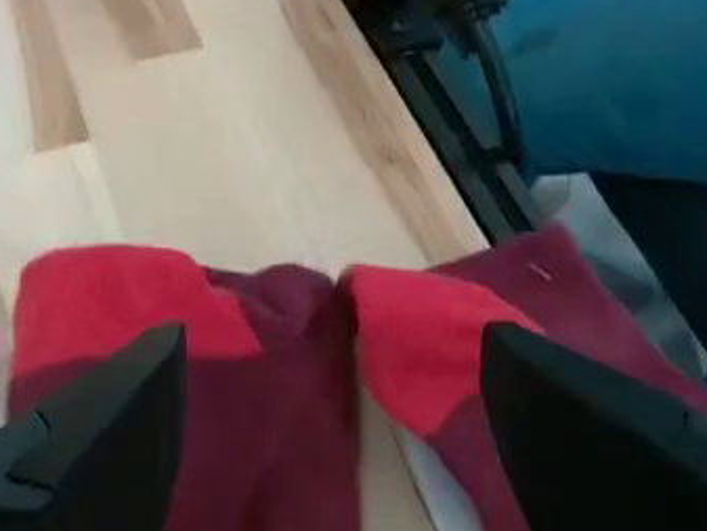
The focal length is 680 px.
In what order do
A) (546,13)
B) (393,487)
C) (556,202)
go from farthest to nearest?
1. (556,202)
2. (546,13)
3. (393,487)

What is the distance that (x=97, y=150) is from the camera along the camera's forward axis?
0.608 ft

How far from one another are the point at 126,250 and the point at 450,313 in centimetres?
7.1

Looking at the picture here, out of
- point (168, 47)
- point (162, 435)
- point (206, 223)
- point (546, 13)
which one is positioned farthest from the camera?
point (546, 13)

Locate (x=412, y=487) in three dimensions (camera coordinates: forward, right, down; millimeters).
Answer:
(164, 13, 52)

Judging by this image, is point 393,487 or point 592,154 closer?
point 393,487

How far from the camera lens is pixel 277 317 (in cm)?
14.4

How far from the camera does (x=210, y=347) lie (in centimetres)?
13.6

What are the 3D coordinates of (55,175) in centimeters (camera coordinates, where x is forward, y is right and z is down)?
(17.9, -8.3, -2.5)

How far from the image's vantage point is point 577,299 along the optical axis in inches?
6.99

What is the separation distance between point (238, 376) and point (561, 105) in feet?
2.042

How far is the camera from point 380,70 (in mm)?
225

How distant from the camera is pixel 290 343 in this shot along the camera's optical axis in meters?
0.144

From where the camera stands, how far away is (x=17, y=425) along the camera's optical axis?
68mm

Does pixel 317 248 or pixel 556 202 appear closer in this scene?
pixel 317 248

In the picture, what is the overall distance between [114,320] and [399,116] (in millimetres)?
120

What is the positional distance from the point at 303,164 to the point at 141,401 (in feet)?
0.425

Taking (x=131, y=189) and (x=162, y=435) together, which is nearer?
(x=162, y=435)

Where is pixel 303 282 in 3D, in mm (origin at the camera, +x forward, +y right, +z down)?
(152, -12, 4)

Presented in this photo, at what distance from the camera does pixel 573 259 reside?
18.5 centimetres

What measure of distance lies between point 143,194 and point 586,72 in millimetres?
581

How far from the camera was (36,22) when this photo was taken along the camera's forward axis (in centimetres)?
20.1

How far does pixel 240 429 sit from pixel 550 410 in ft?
0.231
